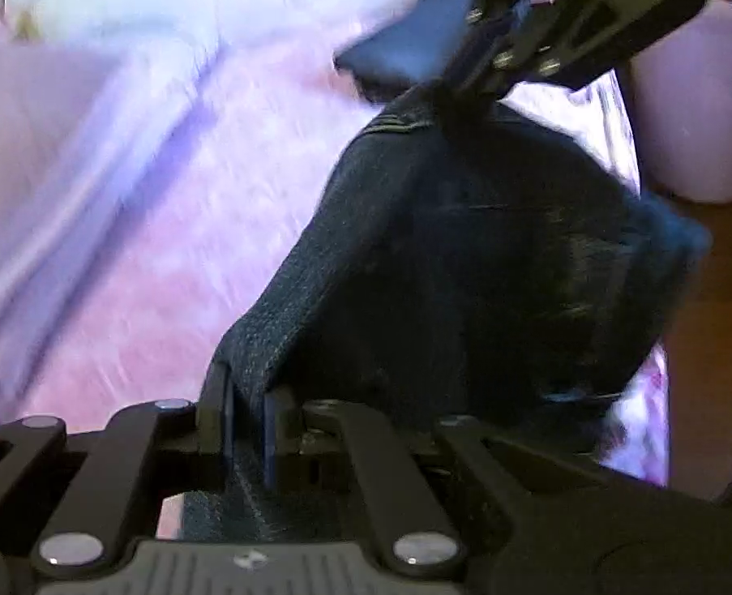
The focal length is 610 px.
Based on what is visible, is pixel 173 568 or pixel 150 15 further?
pixel 150 15

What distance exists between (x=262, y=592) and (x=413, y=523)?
0.021 metres

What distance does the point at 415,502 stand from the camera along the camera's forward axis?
74mm

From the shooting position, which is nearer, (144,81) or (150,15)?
(144,81)

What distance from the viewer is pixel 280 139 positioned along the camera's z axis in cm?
103.3

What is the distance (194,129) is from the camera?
3.839 ft

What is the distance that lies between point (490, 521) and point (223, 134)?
113.9 centimetres

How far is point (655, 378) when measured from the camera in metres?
0.526

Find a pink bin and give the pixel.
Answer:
[700, 117]

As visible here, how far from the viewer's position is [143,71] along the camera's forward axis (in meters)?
1.000

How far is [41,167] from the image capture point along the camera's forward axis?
0.826 m

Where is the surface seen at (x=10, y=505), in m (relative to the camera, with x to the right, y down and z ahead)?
(-0.044, 0.029, 0.065)

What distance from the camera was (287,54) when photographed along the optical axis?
1257mm

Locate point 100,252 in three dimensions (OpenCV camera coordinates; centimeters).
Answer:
(-45.7, -7.3, 97.7)

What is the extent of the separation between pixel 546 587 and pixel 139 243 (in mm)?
996

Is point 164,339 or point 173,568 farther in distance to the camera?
point 164,339

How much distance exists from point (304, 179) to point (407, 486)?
0.884 metres

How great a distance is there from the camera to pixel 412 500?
0.247 ft
